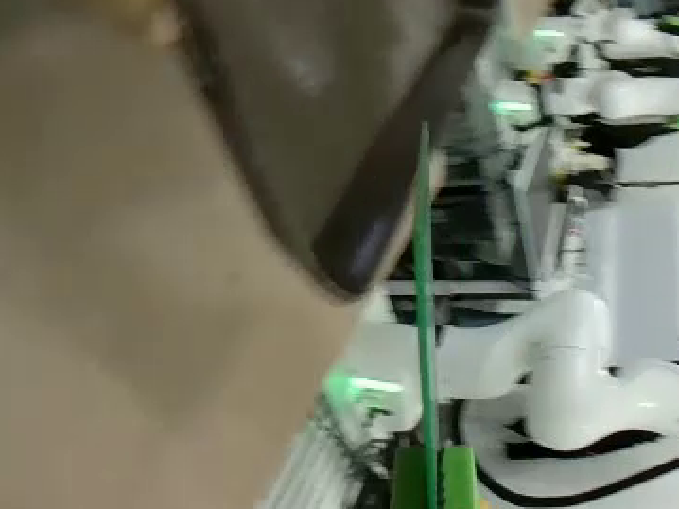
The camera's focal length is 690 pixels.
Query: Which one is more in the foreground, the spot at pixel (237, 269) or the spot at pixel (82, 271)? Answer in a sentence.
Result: The spot at pixel (82, 271) is nearer the lens.
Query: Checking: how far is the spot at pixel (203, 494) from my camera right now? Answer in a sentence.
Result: I'd say 55.1 cm.
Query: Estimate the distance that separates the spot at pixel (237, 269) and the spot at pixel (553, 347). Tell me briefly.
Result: 52.2 cm
